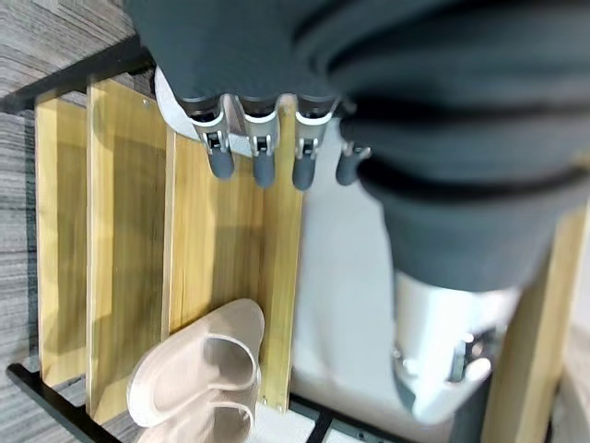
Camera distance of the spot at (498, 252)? Close to 4.9 centimetres.
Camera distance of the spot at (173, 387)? Close to 34.2 centimetres.
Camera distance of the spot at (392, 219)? Close to 5.8 centimetres.
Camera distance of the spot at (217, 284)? Close to 43.3 centimetres.
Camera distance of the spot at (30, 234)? Close to 58.1 centimetres.
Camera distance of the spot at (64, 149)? Close to 53.1 centimetres.
